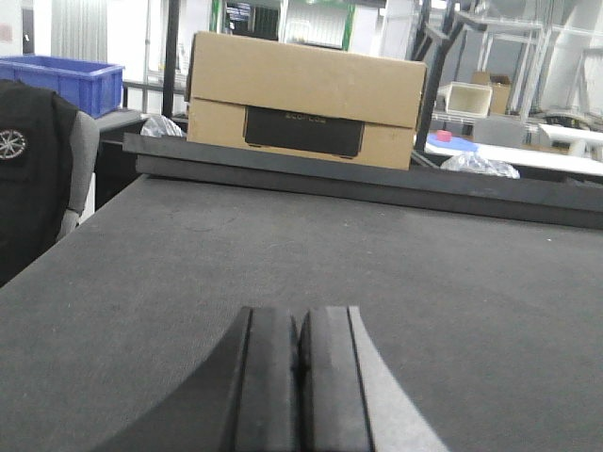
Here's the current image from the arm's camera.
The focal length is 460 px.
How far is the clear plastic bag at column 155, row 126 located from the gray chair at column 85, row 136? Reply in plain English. Around 32 centimetres, point to point.
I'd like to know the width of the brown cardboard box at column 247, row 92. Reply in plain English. Best guess: 21 centimetres.
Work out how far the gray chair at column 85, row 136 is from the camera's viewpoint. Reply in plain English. The camera is 103 centimetres from the gray chair at column 85, row 136.
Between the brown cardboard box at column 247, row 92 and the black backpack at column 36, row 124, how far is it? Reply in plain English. Just about 46 centimetres.
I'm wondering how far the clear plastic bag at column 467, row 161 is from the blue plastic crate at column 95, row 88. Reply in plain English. Around 123 centimetres.
